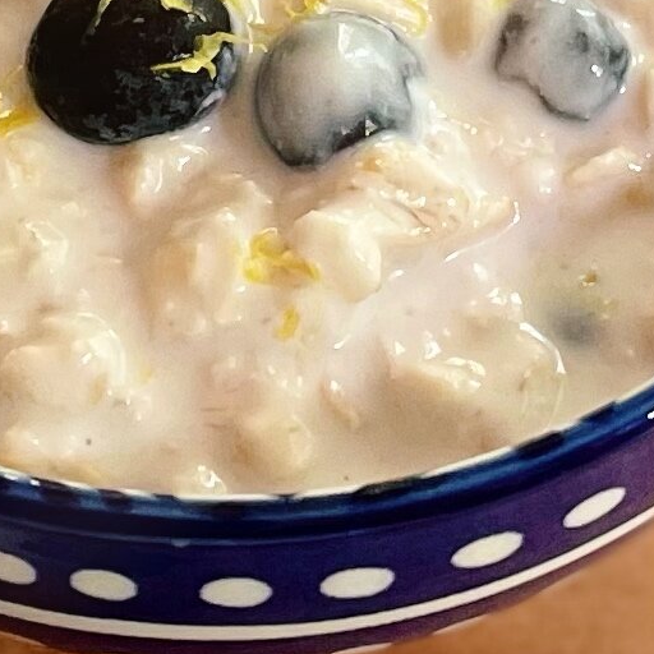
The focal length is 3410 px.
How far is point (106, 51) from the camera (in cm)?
26.3
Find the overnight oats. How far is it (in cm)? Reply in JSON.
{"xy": [229, 1], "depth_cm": 27.2}
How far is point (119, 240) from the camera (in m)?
0.264
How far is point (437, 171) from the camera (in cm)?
26.5
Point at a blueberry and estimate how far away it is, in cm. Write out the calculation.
Pixel: (130, 53)
Edge pixels: (31, 83), (233, 24)
Apparent size = sqrt((233 - 31)^2 + (83 - 24)^2) = 210 px
Physical size: about 1.6 cm
Depth = focal length * physical size / apparent size = 3410 * 1.6 / 210 = 26.0 cm
